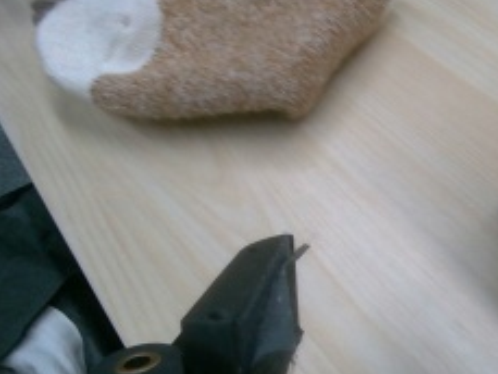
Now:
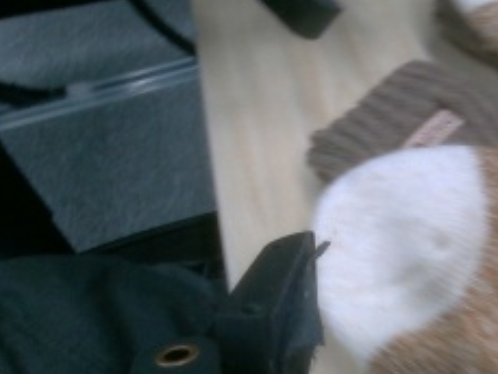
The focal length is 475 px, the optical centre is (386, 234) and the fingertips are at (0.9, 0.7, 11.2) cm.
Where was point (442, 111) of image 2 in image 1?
out of view
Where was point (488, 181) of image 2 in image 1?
out of view
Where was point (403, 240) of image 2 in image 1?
[101, 29]
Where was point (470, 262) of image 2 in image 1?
[151, 32]
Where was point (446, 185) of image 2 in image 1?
out of view
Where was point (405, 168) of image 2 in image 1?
out of view
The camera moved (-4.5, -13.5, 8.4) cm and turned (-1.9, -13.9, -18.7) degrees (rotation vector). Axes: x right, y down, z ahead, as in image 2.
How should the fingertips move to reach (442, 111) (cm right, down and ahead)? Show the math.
Match in image 1: out of view, so can't triangulate
Depth ≈ 20.0 cm
Right of the camera = (x - centre x) · depth / focal length = (442 - 386) · 20.0 / 475 = 2.4 cm
Down from the camera = (y - centre y) · depth / focal length = (111 - 234) · 20.0 / 475 = -5.2 cm
Offset = (right, down, depth) - fingertips = (2.4, -5.2, 20.0) - (0.9, 0.7, 11.2) = (1.5, -5.9, 8.8) cm
Would closing now pinch that exact spot? no
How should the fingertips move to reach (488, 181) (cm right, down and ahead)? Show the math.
Match in image 1: out of view, so can't triangulate
Depth ≈ 16.2 cm
Right of the camera = (x - centre x) · depth / focal length = (488 - 386) · 16.2 / 475 = 3.5 cm
Down from the camera = (y - centre y) · depth / focal length = (181 - 234) · 16.2 / 475 = -1.8 cm
Offset = (right, down, depth) - fingertips = (3.5, -1.8, 16.2) - (0.9, 0.7, 11.2) = (2.6, -2.5, 5.0) cm
Would closing now pinch that exact spot? no
